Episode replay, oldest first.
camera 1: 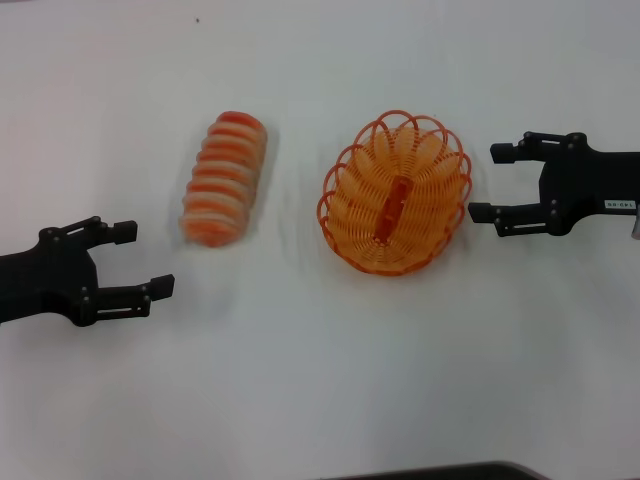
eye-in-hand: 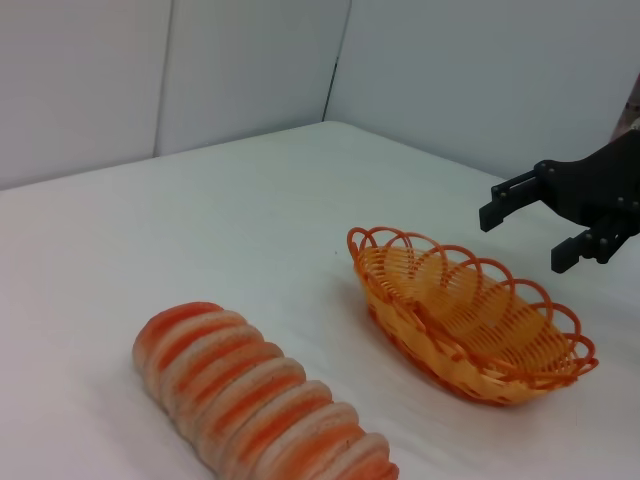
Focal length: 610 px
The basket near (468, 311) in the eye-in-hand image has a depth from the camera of 417 millimeters.
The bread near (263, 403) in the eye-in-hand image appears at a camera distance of 257 millimeters.
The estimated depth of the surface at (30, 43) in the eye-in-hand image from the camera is 422 millimeters.
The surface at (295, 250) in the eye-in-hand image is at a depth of 474 millimeters.
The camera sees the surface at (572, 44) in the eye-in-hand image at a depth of 744 millimeters.
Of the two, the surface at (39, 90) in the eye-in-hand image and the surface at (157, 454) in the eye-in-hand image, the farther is the surface at (39, 90) in the eye-in-hand image.
